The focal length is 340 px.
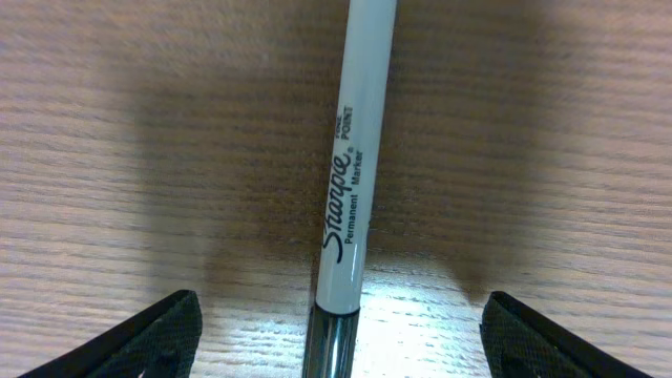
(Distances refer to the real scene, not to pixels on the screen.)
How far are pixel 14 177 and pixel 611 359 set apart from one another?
5.94 inches

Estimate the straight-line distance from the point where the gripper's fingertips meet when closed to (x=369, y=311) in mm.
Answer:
14

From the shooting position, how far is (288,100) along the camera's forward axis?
91 mm

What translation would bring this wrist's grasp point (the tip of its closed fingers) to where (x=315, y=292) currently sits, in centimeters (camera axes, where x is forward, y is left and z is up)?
(0.8, 0.6, 0.3)

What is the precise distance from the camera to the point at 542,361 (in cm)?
7.1

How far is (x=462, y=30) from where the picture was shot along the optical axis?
87 mm

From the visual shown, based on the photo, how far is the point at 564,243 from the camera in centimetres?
9.9

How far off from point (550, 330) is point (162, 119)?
0.108m

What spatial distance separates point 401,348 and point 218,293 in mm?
59

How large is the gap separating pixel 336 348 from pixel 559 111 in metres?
0.089

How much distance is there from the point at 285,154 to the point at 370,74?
32mm

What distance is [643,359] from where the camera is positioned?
0.350ft

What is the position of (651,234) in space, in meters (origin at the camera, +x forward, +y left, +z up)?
(0.098, -0.091, -0.013)

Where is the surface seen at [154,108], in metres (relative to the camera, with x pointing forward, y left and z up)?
(0.092, 0.050, 0.022)

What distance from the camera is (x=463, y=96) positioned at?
9.1 cm

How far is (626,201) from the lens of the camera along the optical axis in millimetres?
96

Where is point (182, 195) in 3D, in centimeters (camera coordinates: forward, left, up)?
(9.8, 4.5, -0.2)

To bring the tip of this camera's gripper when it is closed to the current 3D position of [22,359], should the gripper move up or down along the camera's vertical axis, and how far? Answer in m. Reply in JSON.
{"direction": "down", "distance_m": 0.022}

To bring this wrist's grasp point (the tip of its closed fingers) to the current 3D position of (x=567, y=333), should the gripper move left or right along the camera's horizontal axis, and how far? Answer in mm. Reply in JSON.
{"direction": "right", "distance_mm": 49}

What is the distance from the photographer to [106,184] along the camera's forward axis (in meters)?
0.097

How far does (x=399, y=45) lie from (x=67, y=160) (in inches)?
3.84

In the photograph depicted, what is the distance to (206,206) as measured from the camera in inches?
3.86
